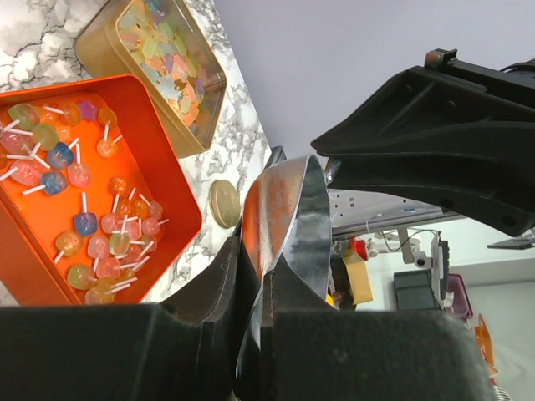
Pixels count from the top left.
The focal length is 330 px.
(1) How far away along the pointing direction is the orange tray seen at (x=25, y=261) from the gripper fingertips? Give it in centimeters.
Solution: 2.9 centimeters
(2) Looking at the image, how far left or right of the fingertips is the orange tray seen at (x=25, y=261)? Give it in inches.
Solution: 6.2 inches left
